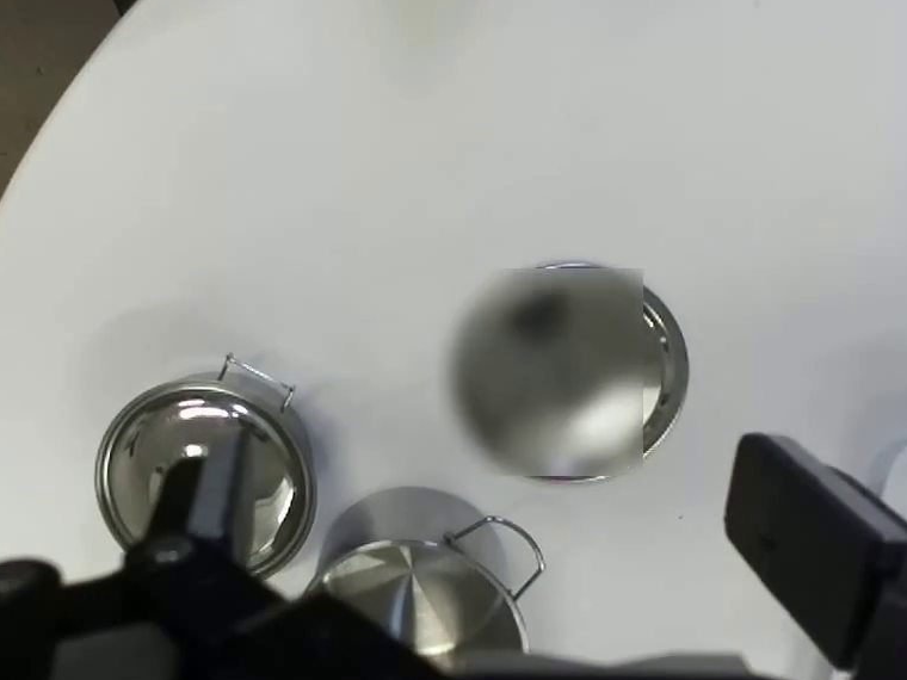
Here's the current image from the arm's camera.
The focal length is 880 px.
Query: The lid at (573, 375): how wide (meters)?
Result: 0.103 meters
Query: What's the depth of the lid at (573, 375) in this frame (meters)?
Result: 0.389 meters
